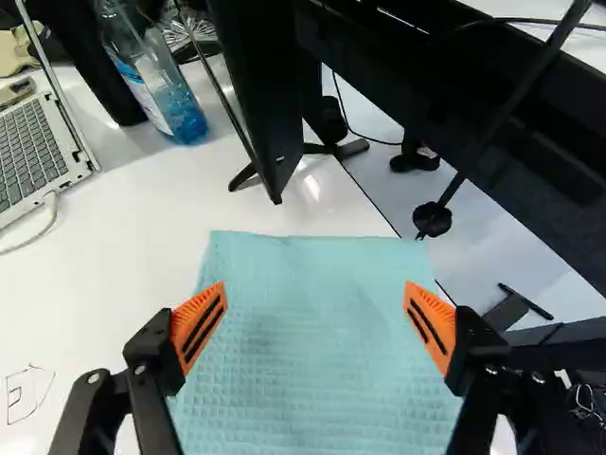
> Any idea how far pixel 361,158 is from pixel 155,227?
Options: 13 centimetres | 28 centimetres | 60 centimetres | 132 centimetres
132 centimetres
> So how far is pixel 147,278 from pixel 285,198?
Options: 8 centimetres | 18 centimetres | 40 centimetres
18 centimetres
> Could you work out the distance between pixel 211,392 and pixel 396,70?
Options: 106 centimetres | 44 centimetres | 68 centimetres | 28 centimetres
44 centimetres
> Which of pixel 396,70 or pixel 147,278 is the shorter distance from the camera?
Options: pixel 147,278 | pixel 396,70
pixel 147,278
> Would you say pixel 211,392 is behind pixel 365,166, depth-wise, from the camera's view?
Options: Yes | No
No
> Camera distance of pixel 285,198?
Options: 30 centimetres | 77 centimetres | 48 centimetres | 124 centimetres
30 centimetres
